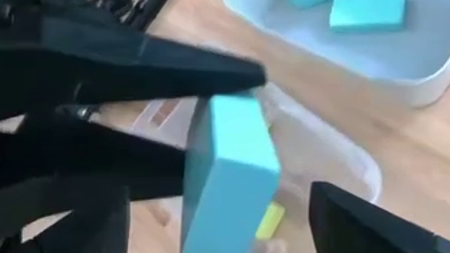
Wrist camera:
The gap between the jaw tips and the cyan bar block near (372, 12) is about 0.330m.
